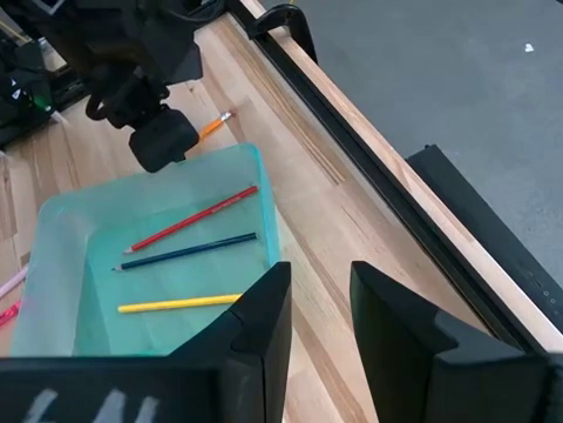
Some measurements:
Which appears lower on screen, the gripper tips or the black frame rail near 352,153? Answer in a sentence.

In the image, the gripper tips appear lower than the black frame rail near 352,153.

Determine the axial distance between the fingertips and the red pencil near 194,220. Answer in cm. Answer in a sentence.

In the pointing direction, the distance still to close between the jaws and the red pencil near 194,220 is 31.4 cm.

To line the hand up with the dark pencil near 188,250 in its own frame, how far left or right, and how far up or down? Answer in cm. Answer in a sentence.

The sideways and vertical offset from the gripper's axis to the dark pencil near 188,250 is 12.4 cm to the left and 13.3 cm down.

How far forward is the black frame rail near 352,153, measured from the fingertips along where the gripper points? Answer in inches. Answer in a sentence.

The remaining forward travel before the fingers are even with the black frame rail near 352,153 is 12.7 in.

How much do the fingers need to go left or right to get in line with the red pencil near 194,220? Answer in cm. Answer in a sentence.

Measured sideways from the fingers, the position of the red pencil near 194,220 is 12.1 cm to the left.

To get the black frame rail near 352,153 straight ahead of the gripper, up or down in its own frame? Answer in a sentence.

To aim directly at the black frame rail near 352,153, the end effector must shift, in its own frame, down.

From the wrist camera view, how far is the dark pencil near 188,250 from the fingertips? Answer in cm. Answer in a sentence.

The straight-line distance between the gripper tips and the dark pencil near 188,250 is 33.9 cm.

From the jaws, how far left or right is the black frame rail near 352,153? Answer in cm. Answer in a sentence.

The left-right offset of the black frame rail near 352,153 with respect to the end effector is 5.9 cm to the right.

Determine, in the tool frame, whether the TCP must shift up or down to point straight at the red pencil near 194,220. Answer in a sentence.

For pointing at the red pencil near 194,220, the required vertical shift in the gripper's own frame is down.

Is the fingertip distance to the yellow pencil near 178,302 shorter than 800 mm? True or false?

true

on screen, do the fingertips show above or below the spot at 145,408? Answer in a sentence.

The fingertips appear above the spot at 145,408 in the picture.

